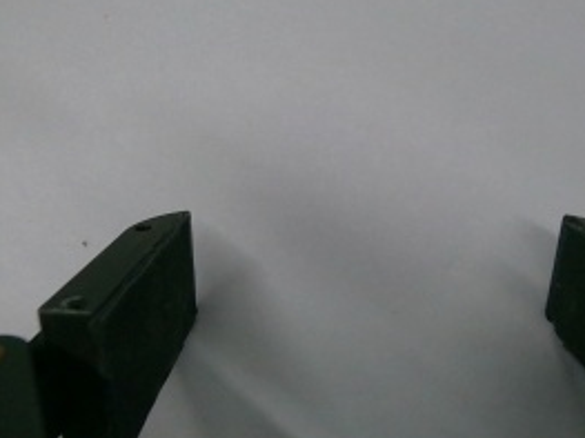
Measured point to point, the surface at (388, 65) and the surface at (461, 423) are 3.7 in apart.
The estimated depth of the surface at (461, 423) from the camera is 3.6 in.
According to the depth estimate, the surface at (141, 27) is 5.8 in from the camera.
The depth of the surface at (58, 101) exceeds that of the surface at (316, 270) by 1.1 in.
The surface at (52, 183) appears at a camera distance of 4.8 in.
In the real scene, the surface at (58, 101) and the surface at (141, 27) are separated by 1.3 in, point to point.
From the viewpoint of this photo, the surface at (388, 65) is 5.3 in away.
